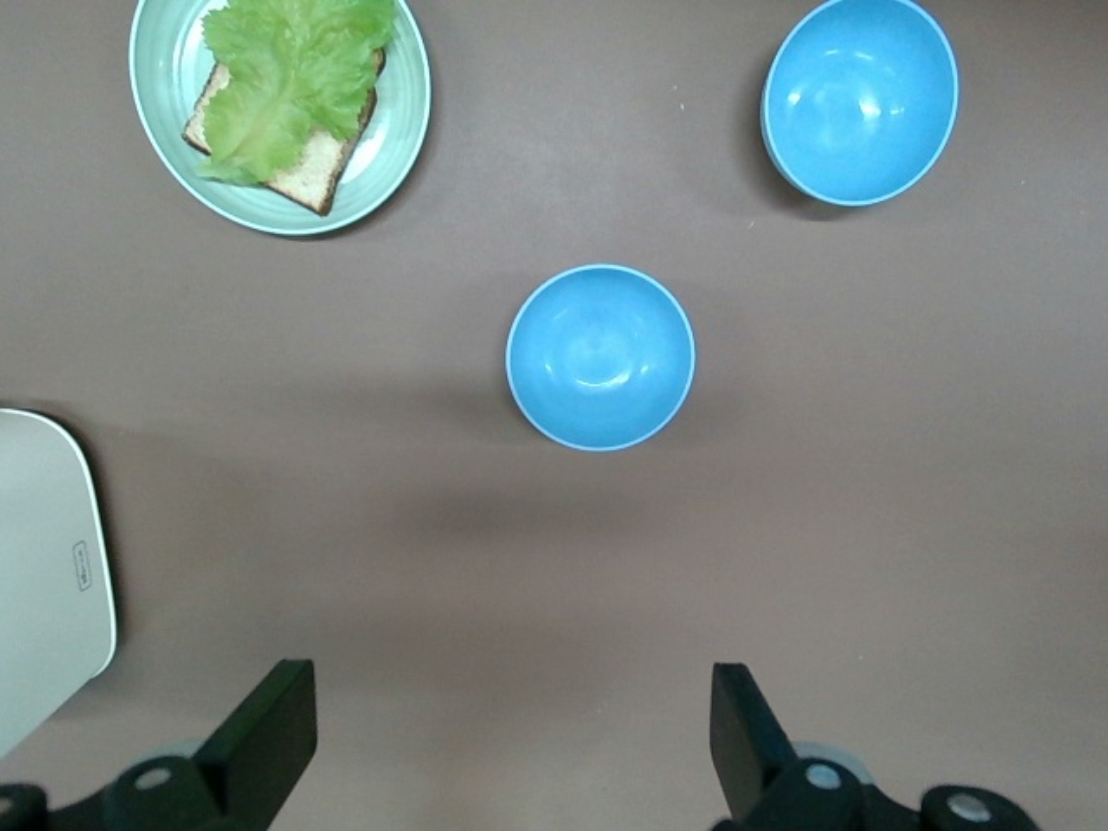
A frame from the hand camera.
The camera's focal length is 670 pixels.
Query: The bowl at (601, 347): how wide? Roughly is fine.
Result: 13 cm
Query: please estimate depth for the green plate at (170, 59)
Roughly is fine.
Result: 46 cm
